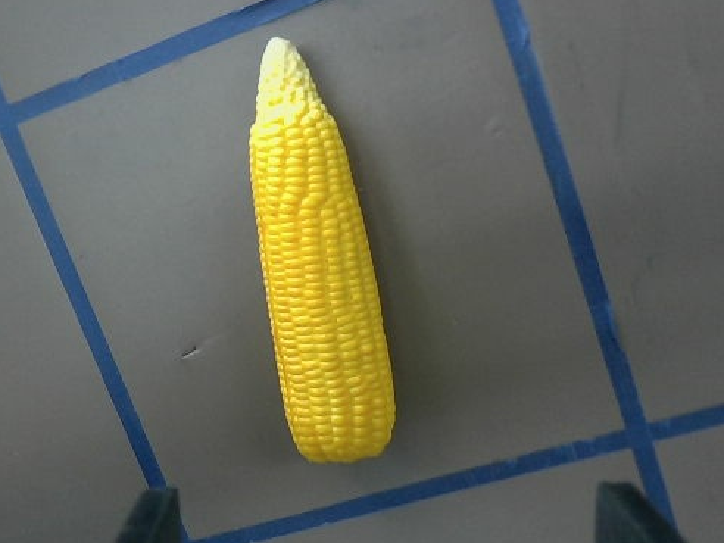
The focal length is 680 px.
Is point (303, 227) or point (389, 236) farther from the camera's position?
point (389, 236)

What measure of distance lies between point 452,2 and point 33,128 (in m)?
0.205

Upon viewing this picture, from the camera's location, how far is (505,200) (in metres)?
0.310

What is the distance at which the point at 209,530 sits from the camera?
0.358 metres

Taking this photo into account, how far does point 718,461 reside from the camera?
0.327 meters

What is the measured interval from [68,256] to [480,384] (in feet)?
0.693

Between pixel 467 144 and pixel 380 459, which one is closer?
pixel 467 144

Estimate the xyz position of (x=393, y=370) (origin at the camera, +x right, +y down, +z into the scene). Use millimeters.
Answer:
(15, 48, 331)

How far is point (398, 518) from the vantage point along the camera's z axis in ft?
1.141

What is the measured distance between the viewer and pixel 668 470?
1.084 ft

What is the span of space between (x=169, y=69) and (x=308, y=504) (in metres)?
0.225

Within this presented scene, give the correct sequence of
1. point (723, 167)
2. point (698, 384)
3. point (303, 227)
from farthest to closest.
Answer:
point (698, 384)
point (723, 167)
point (303, 227)

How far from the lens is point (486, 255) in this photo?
0.316 m

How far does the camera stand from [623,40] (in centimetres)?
29.1

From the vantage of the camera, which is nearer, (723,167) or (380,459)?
(723,167)

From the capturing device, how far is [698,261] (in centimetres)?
30.9

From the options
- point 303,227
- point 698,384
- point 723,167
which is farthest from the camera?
point 698,384

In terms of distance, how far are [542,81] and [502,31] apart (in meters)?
0.028

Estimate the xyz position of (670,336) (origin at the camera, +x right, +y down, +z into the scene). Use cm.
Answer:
(14.0, 2.9, 31.7)

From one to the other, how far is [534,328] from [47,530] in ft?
0.919

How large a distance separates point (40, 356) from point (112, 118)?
12.9cm

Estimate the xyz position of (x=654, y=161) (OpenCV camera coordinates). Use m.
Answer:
(0.127, -0.048, 0.301)

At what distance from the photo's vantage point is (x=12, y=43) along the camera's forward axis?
12.27 inches
